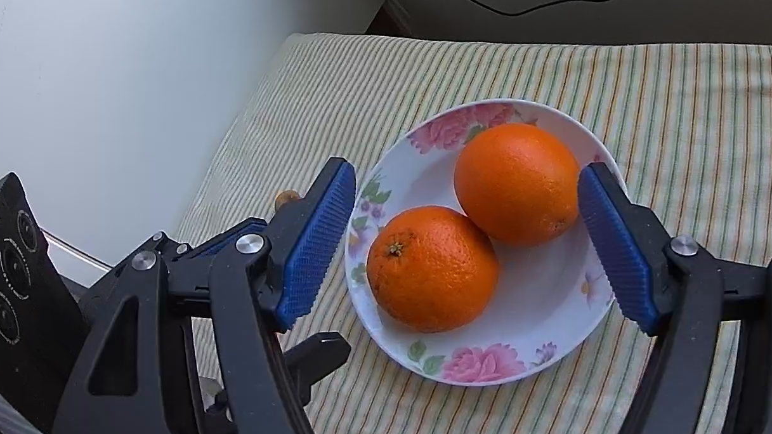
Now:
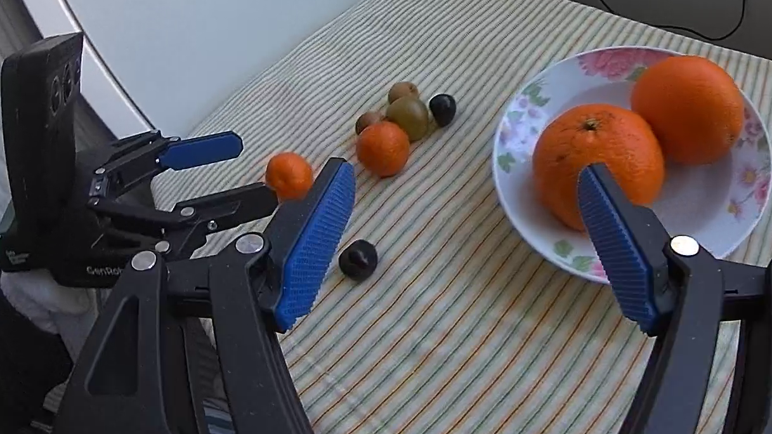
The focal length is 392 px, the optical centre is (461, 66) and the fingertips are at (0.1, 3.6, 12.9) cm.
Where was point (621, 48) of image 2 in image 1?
[452, 109]
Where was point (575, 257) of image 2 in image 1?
[428, 358]
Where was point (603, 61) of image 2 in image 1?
[435, 132]
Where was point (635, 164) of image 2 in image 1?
[440, 287]
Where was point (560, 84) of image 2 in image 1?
[398, 172]
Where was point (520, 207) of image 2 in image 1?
[375, 317]
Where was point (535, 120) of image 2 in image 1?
[378, 222]
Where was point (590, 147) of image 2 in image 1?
[395, 277]
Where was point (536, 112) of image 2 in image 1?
[380, 210]
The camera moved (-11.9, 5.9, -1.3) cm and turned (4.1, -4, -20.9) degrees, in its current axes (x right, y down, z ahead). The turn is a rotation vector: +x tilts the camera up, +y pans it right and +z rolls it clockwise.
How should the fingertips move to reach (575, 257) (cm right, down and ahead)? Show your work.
Same point in image 1: (428, 358)
Lens distortion: too large to triangulate
Estimated depth ≈ 17.4 cm
Right of the camera ≈ 5.7 cm
Down from the camera ≈ 9.6 cm
From the fingertips = (right, down, depth) − fingertips = (5.7, 9.6, 17.4) − (0.1, 3.6, 12.9) = (5.6, 6.0, 4.5) cm
Would closing now pinch that exact spot? no
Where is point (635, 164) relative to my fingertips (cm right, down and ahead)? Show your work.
Same point in image 1: (440, 287)
Lens distortion: too large to triangulate
Estimated depth ≈ 16.3 cm
Right of the camera ≈ 7.9 cm
Down from the camera ≈ 4.5 cm
From the fingertips = (right, down, depth) − fingertips = (7.9, 4.5, 16.3) − (0.1, 3.6, 12.9) = (7.8, 0.9, 3.4) cm
Would closing now pinch that exact spot? no
